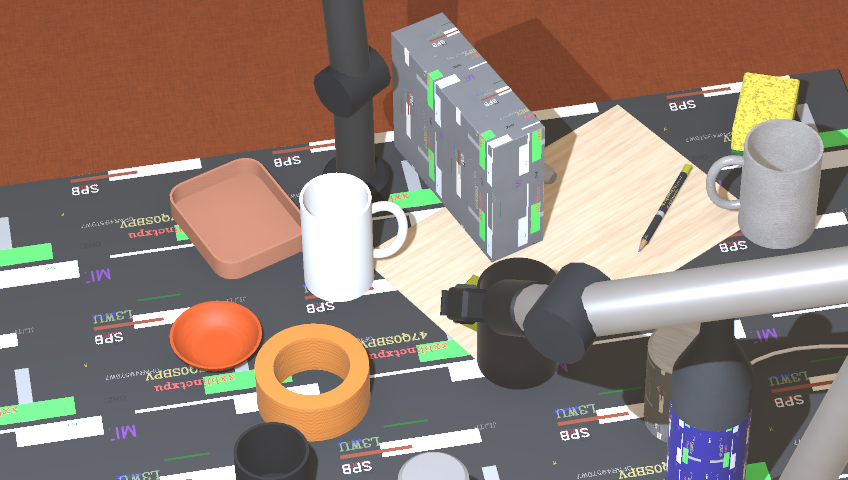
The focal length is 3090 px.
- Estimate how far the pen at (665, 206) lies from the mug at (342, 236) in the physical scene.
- approximately 0.37 m
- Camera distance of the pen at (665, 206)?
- approximately 3.25 m
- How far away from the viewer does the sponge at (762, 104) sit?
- approximately 3.31 m
